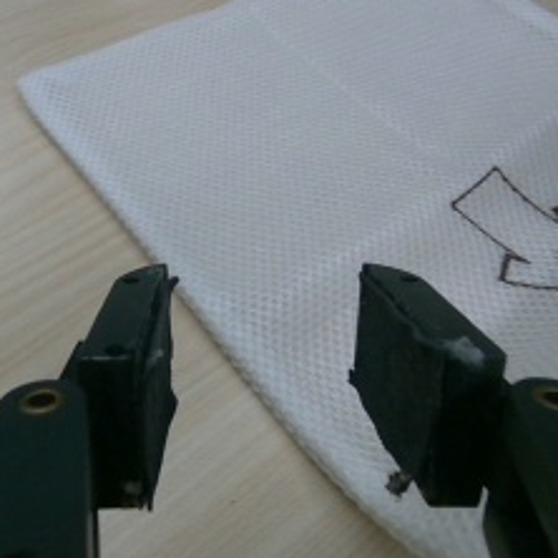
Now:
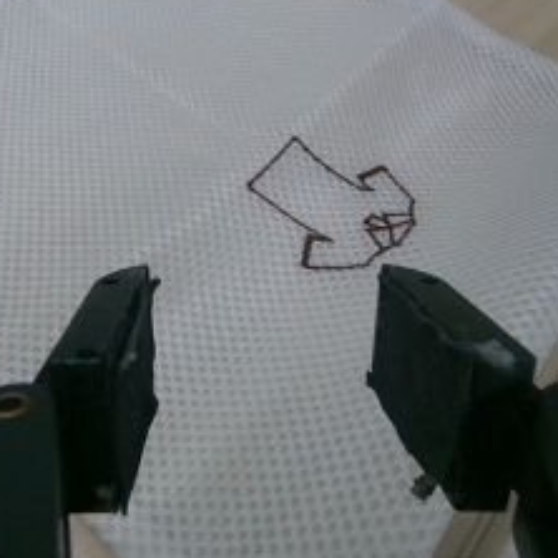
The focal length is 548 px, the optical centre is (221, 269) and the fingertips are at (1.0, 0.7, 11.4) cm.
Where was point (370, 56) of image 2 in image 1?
out of view
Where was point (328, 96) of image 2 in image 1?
[527, 133]
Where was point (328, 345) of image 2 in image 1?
[525, 350]
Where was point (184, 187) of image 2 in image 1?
[394, 198]
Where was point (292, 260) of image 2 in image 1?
[491, 273]
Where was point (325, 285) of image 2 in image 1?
[522, 300]
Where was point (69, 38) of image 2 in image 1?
[288, 57]
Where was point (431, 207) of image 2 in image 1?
out of view
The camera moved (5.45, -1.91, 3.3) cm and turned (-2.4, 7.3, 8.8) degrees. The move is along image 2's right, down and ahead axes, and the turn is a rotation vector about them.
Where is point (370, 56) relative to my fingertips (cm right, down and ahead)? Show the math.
Match in image 1: out of view, so can't triangulate
Depth ≈ 26.6 cm
Right of the camera = (x − centre x) × depth / focal length = (370 − 221) × 26.6 / 548 = 7.2 cm
Down from the camera = (y − centre y) × depth / focal length = (56 − 269) × 26.6 / 548 = -10.3 cm
From the fingertips = (right, down, depth) − fingertips = (7.2, -10.3, 26.6) − (1.0, 0.7, 11.4) = (6.2, -11.0, 15.2) cm
Between the fingers? no
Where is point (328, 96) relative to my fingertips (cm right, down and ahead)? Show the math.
Match in image 1: (527, 133)
Lens distortion: small
With the camera's turn undone = (527, 133) rotated by (2.4, -7.3, -8.8) degrees = (420, 79)
Parallax in x = 420 − 328 = 92 px
Pixels from centre = 420 − 221 = 199 px
Depth = (focal length × move right − pixels from centre × move ahead) / parallax = (548 × 5.45 − 199 × 3.3) / 92 = (2986.6 − 656.7) / 92 = 2329.9 / 92 = 25.3 cm
Right of the camera = (x − centre x) × depth / focal length = (328 − 221) × 25.3 / 548 = 4.9 cm
Down from the camera = (y − centre y) × depth / focal length = (96 − 269) × 25.3 / 548 = -8.0 cm
From the fingertips = (right, down, depth) − fingertips = (4.9, -8.0, 25.3) − (1.0, 0.7, 11.4) = (3.9, -8.7, 13.9) cm
Between the fingers? no
